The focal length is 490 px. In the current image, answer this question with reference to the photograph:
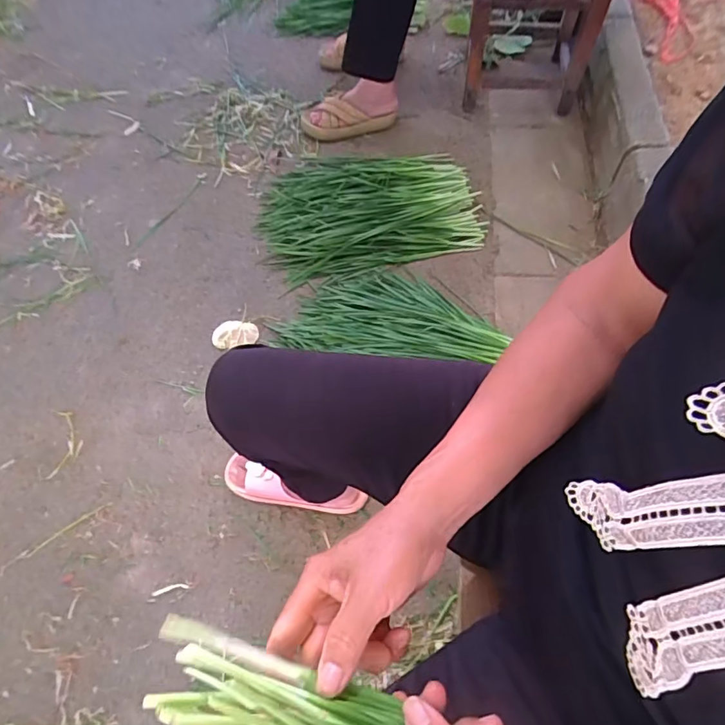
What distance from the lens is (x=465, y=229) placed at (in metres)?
1.098

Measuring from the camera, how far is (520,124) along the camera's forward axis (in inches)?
52.42

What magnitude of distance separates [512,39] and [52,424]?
172.0 cm

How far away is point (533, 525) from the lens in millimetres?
355

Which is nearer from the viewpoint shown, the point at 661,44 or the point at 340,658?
the point at 340,658

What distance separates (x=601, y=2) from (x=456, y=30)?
2.121ft

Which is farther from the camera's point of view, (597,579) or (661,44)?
(661,44)

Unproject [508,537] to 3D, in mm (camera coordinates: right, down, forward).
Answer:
(115, 137, 382)

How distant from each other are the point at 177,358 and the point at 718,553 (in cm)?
92.2

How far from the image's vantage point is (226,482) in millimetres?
815

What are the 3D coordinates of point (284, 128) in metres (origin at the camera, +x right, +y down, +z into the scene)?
(-0.216, -0.646, 1.346)

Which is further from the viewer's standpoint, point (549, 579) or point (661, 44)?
point (661, 44)

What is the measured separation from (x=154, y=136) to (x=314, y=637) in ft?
4.628

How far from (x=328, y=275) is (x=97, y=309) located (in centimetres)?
50.3

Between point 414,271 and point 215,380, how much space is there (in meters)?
0.672

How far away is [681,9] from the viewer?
1649 mm

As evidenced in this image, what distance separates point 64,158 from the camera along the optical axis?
1.320 metres

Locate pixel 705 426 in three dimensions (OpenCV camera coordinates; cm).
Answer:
(15.1, 2.8, 21.5)

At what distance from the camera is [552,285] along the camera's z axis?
1.016 meters

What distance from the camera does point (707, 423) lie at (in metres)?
0.215

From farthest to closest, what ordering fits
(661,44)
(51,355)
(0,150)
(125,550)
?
(661,44), (0,150), (51,355), (125,550)

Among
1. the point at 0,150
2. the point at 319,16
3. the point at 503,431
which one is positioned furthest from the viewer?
the point at 319,16

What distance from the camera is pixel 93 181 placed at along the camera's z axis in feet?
4.125
